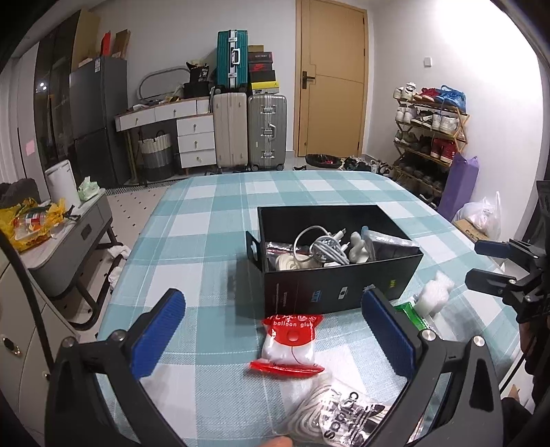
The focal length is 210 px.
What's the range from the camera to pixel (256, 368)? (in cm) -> about 14.9 cm
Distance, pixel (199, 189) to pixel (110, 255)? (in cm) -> about 86.3 cm
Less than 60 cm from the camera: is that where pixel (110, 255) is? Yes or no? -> no
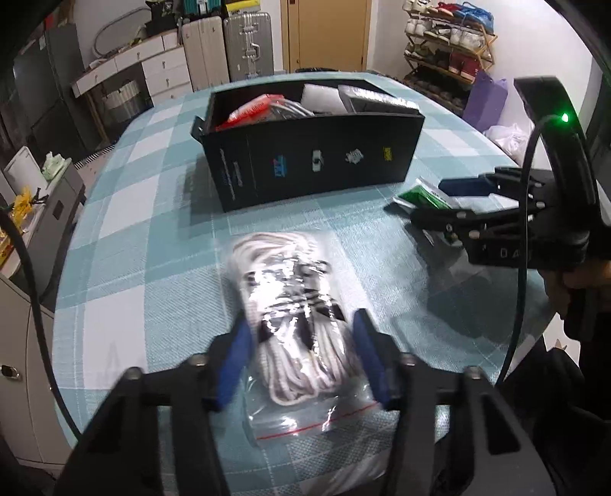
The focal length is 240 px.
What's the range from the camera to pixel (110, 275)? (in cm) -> about 15.1 cm
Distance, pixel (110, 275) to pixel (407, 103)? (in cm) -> about 29.3 cm
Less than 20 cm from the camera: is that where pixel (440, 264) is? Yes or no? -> yes
